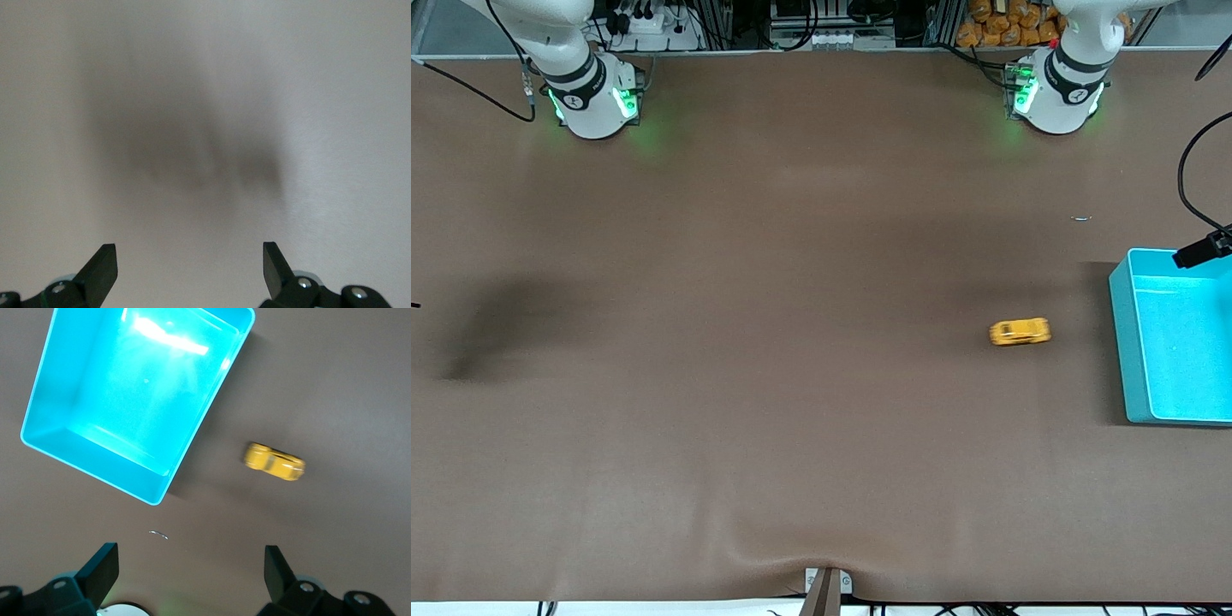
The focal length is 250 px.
Operator: What is the distance between the camera and the bin seen at [148, 404] in cm? Just the number.
Robot: 45.8
Operator: Where along the depth axis is the surface at [95, 373], counting from the camera in cm? Just the number.
Robot: 44.4
Operator: I need the depth offset of the surface at [336, 555] relative to the surface at [353, 392], please. In cm, please. Just the number.
Robot: 10.7
